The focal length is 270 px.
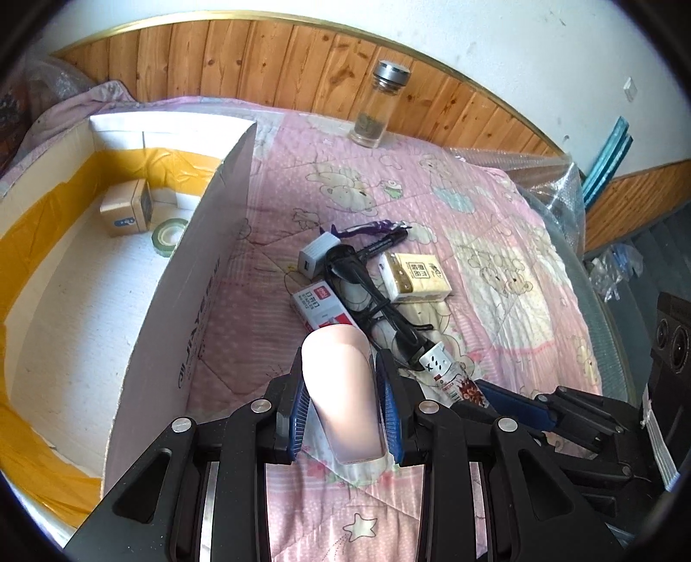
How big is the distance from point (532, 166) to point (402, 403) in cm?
94.6

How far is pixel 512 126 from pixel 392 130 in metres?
0.378

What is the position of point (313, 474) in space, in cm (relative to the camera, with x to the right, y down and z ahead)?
(-2.2, 14.5, 16.8)

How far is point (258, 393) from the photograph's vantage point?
19.3 cm

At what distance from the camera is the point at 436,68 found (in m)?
0.441

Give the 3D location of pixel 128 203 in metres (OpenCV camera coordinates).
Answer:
(-0.214, -0.083, 0.195)

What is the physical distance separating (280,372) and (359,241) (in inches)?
7.25

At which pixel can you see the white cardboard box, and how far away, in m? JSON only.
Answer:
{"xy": [207, 259], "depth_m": 0.164}

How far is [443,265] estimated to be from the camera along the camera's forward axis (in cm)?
34.8

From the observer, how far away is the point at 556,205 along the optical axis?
719mm

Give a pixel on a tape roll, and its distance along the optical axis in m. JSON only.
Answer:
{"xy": [166, 235], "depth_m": 0.234}

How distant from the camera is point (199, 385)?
18.0 cm

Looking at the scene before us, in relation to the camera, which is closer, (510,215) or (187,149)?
(187,149)

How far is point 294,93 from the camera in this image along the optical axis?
484 millimetres

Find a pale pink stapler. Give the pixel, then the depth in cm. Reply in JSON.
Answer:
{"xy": [340, 389], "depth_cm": 8.5}

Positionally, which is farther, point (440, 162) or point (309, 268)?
point (440, 162)

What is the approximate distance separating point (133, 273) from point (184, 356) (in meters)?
0.137

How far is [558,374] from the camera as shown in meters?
0.285

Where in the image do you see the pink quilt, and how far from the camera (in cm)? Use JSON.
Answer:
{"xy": [496, 268], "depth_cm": 39.5}

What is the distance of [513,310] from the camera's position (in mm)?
351
